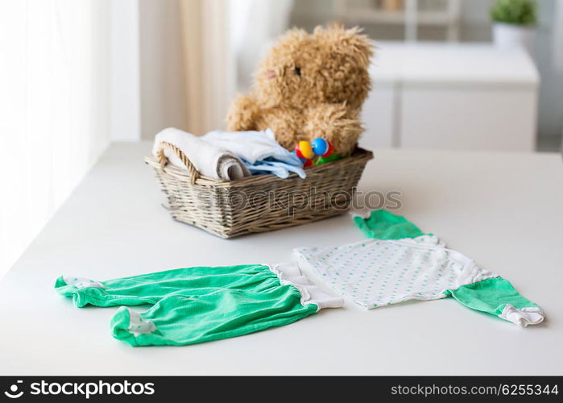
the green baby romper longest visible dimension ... 0.4 m
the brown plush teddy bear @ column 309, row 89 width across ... 0.2 m
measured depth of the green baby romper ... 1.6 m
